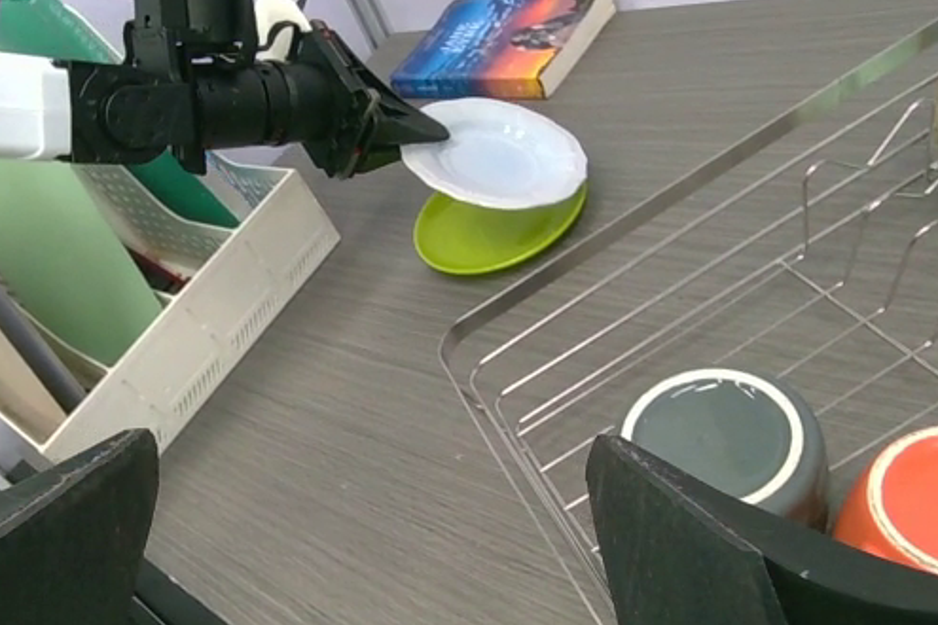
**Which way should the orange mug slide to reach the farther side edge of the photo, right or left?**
Left.

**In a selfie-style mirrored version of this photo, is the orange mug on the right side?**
No.

